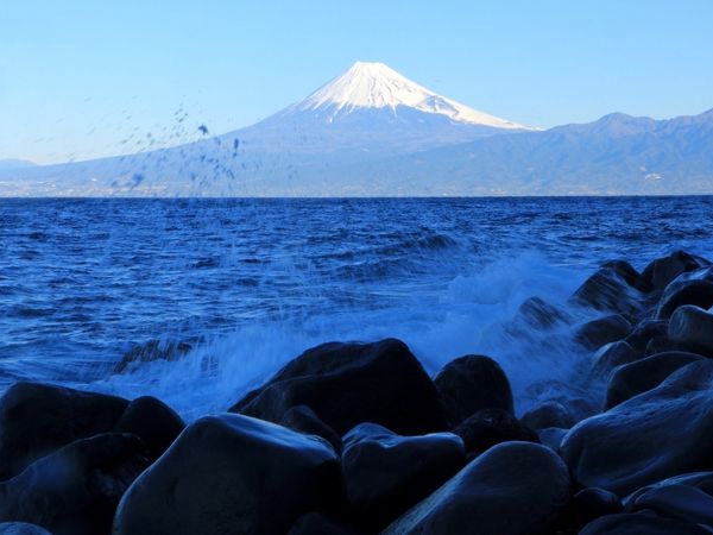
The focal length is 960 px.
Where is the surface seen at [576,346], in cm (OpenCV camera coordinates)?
(196, 70, 854)

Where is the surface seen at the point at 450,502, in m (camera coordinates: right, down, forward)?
(0.30, 0.75, 3.04)

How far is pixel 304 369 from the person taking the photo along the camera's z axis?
5408 mm

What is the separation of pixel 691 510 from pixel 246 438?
1.46 metres

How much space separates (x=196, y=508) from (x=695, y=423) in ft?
6.35

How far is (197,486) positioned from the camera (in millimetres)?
3294

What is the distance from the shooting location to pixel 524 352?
8617 millimetres

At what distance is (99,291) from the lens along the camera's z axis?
15210 millimetres

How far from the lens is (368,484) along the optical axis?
3.47 meters

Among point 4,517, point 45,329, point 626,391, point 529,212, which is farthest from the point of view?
point 529,212

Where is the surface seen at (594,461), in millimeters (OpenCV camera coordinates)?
(961, 784, 3873)

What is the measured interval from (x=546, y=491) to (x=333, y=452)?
87cm

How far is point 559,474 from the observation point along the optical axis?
3110 mm

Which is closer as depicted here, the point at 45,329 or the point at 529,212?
the point at 45,329

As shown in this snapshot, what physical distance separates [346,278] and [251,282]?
5.25 feet

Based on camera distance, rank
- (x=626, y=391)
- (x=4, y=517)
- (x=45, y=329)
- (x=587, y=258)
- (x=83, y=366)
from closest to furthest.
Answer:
(x=4, y=517)
(x=626, y=391)
(x=83, y=366)
(x=45, y=329)
(x=587, y=258)

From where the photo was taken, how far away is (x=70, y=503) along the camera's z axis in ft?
12.7

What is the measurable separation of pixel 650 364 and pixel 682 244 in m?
21.6

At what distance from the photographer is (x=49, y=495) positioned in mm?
3915

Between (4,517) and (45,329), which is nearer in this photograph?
(4,517)

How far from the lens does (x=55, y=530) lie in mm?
3840

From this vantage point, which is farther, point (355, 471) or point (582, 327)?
point (582, 327)

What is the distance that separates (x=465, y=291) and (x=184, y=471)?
9.84 m
